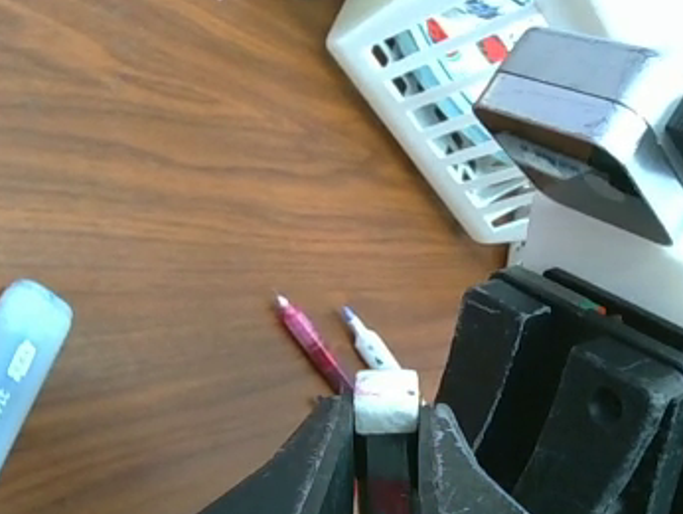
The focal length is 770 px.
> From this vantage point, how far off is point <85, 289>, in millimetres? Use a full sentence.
The distance from the camera to point <85, 289> is 288 millimetres.
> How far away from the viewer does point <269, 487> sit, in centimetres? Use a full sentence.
The z-distance from the camera to point <269, 487> is 10 centimetres.
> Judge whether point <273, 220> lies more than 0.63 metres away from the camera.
no
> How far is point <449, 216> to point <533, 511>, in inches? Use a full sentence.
The 3D distance between point <449, 216> and point <533, 511> comes to 14 inches.
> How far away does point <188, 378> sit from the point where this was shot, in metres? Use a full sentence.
Along the camera's viewing axis, point <188, 378> is 0.31 metres out.
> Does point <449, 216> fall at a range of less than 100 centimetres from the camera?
yes
